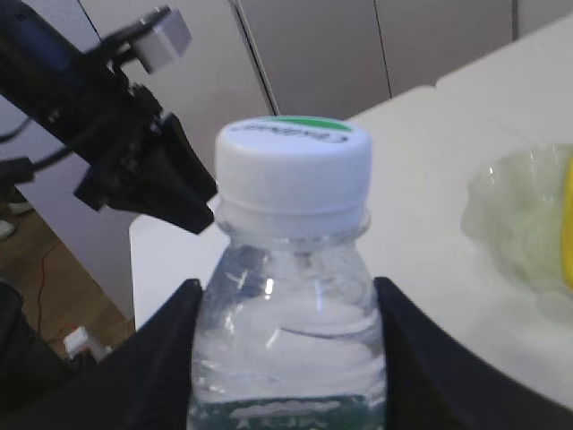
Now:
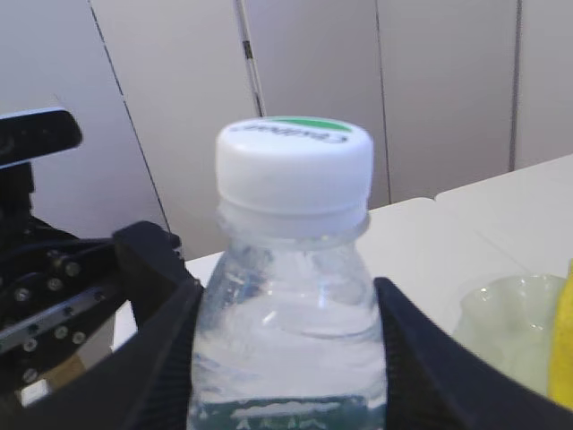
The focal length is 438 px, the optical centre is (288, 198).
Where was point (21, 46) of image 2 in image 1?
out of view
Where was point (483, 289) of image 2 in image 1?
[490, 170]
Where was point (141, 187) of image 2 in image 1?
hidden
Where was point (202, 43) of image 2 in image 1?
out of view
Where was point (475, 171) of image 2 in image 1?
[478, 51]
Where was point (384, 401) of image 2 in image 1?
moved
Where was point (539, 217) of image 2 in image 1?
[546, 87]
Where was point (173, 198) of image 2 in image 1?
hidden
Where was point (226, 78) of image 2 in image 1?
out of view
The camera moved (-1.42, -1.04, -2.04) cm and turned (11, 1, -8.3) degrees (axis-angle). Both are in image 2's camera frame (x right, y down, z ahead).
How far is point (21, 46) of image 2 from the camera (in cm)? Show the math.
In image 1: out of view, so can't triangulate
Depth by eye ≈ 110.4 cm
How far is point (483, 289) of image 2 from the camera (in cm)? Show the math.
In image 1: (490, 170)
Lens distortion: small
Corrected for the turn = (490, 170) rotated by (-11, -1, 8.3) degrees = (479, 283)
Parallax in y = 283 − 289 = -6 px, too small to triangulate
Depth by eye ≈ 55.3 cm
